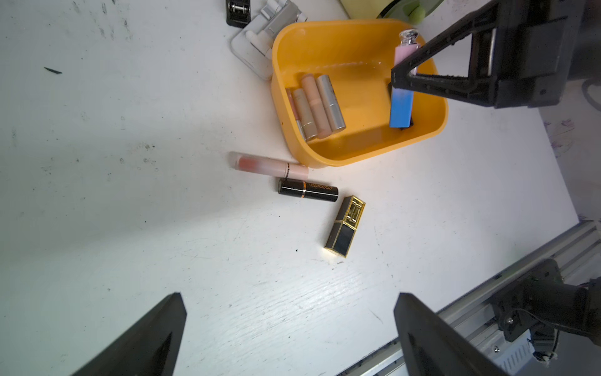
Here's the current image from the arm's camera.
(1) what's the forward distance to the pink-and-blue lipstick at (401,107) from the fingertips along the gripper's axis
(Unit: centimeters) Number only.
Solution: 15.9
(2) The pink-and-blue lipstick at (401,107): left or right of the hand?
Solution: right
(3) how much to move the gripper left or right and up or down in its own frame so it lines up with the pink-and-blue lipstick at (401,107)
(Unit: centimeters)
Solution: right 10.5; up 5.8
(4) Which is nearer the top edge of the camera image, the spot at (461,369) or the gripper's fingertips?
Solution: the gripper's fingertips
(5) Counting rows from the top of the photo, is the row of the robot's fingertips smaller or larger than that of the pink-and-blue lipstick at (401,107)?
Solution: larger
